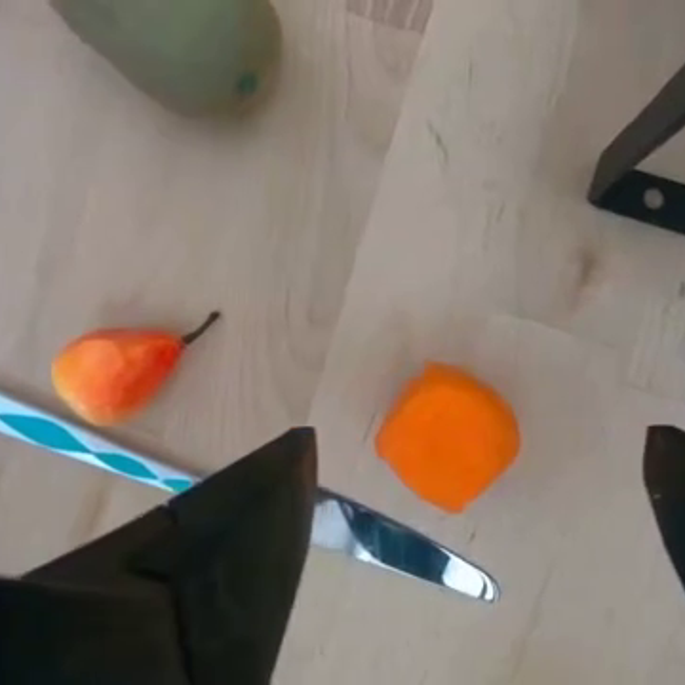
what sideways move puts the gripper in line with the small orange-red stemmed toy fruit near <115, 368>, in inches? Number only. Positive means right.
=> -4.1
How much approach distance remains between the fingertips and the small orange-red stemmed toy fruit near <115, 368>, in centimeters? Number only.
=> 7.9
